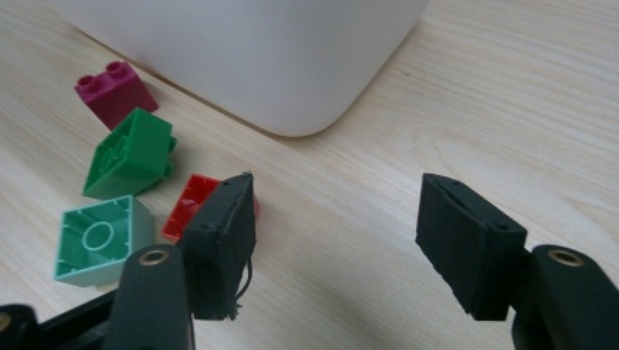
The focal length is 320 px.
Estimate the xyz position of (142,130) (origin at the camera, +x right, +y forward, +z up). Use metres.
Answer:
(-0.080, 0.152, 0.021)

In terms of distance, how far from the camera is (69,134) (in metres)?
0.195

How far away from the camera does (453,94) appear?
200mm

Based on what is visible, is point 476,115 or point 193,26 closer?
point 193,26

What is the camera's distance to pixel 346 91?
0.163 m

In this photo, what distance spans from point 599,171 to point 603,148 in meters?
0.017

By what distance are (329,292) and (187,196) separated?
0.254 ft

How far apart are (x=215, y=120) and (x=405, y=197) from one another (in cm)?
12.1

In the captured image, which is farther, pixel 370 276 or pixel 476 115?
pixel 476 115

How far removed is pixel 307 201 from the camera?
166 mm

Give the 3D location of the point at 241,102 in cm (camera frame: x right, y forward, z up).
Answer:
(-3.5, 16.6, 3.8)

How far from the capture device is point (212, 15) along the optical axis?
0.122 metres

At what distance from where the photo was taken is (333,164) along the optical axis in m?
0.177

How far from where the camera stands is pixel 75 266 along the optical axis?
0.446ft

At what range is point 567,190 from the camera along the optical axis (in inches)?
6.46

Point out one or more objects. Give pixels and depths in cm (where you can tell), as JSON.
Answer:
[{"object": "pale green brick", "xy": [98, 238], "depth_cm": 14.2}, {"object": "maroon brick", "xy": [114, 91], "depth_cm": 17.6}, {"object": "red brick", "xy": [191, 207]}]

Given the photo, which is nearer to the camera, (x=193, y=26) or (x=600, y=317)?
(x=600, y=317)
